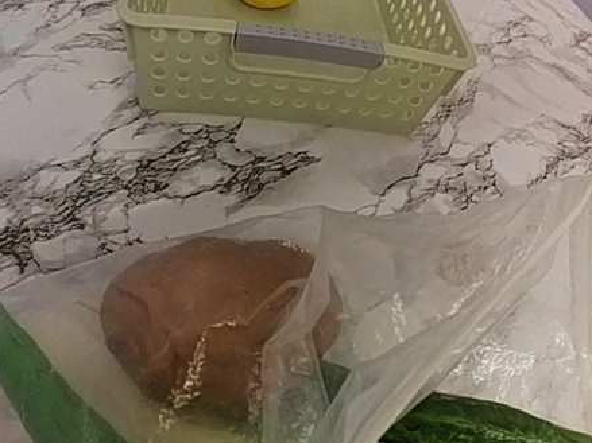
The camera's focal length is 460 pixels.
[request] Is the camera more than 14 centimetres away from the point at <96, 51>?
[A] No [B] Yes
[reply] B
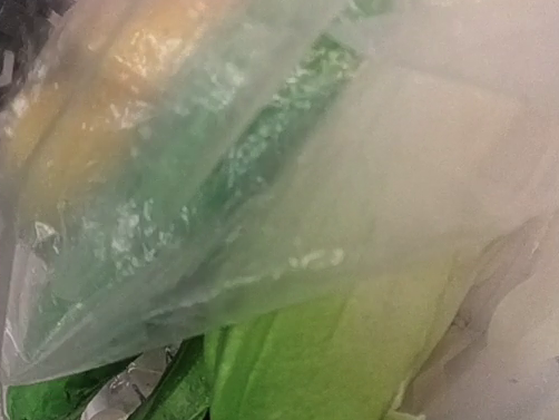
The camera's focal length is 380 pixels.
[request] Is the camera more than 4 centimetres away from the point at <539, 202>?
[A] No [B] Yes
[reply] B
